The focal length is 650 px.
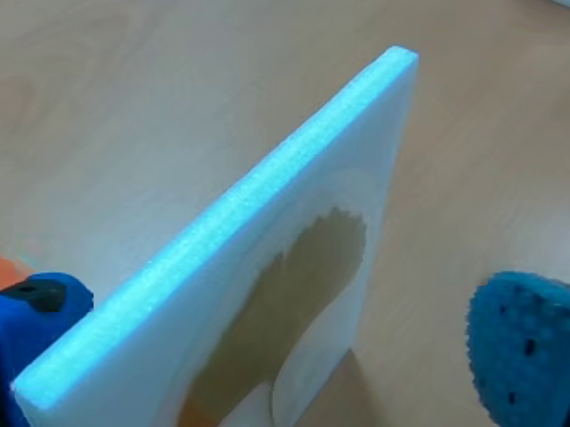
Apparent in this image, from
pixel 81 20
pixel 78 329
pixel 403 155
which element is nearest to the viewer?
pixel 78 329

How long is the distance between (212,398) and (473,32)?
0.227m

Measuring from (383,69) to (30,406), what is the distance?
7.7 centimetres

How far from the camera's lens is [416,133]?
243mm

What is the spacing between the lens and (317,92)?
25.6 centimetres

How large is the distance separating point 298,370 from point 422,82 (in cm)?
15.4

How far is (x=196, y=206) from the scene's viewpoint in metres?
0.216

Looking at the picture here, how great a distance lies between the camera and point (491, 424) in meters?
0.171

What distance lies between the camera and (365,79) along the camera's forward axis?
10.9 centimetres

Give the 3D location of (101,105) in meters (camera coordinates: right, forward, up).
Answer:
(-0.071, 0.247, 0.041)

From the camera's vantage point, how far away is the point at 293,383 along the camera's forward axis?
0.482ft

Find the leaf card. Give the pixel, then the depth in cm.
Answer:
(278, 334), 12.0 cm

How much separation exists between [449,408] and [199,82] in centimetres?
15.4

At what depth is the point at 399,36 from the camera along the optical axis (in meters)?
0.281

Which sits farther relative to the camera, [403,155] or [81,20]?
[81,20]

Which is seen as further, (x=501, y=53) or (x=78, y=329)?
(x=501, y=53)

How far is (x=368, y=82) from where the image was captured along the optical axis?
109 millimetres

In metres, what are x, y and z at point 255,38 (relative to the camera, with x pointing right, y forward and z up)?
(-0.013, 0.277, 0.072)
